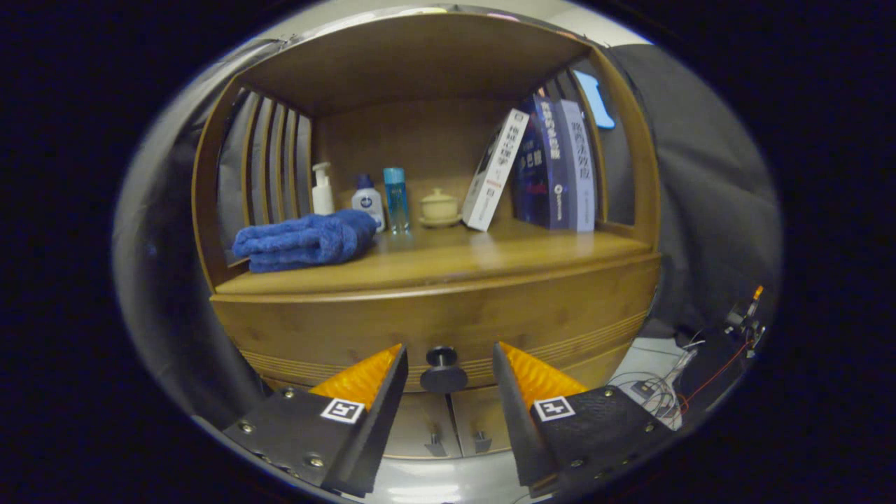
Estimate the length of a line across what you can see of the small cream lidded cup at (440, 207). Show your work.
Physical size ≈ 7.0 cm
Edges: (421, 207), (458, 207)
Size in pixels = 458 − 421 = 37 px
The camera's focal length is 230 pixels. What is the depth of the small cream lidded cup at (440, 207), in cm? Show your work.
Depth = focal length × physical size ÷ size in pixels = 230 × 7.0 ÷ 37 = 43.5 cm
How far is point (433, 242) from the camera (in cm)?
30.8
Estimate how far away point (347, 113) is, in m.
0.407
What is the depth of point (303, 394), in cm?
6.4
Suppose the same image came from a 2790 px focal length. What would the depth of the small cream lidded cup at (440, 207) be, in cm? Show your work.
Depth = focal length × physical size ÷ size in pixels = 2790 × 7.0 ÷ 37 = 527.8 cm
